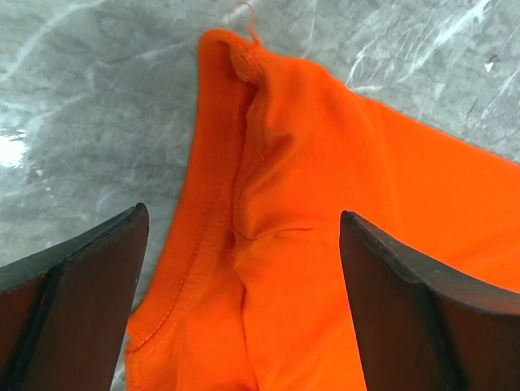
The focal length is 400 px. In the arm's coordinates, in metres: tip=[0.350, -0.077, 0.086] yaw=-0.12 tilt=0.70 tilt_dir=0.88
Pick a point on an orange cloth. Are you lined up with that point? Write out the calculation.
Orange cloth: at (240, 327)
Spot straight below the gripper: (192, 165)
Offset right in the image ≈ 0.029 m
Offset up in the image ≈ -0.113 m
Image right, in the arm's axes = (cos(yaw), sin(yaw)) = (cos(-0.12), sin(-0.12)) = (0.993, -0.120)
Image up, in the arm's axes = (-sin(yaw), cos(yaw)) = (0.120, 0.993)
Move = offset right × image right + offset up × image up = 0.029 × (0.993, -0.120) + (-0.113) × (0.120, 0.993) = (0.015, -0.116) m
Target = tip + move = (0.350, -0.077) + (0.015, -0.116) = (0.365, -0.193) m
Distance to move = √(0.015² + (-0.116)²) = 0.117 m
Lined up (within 0.02 m)? 0.117 ≥ 0.02, so no
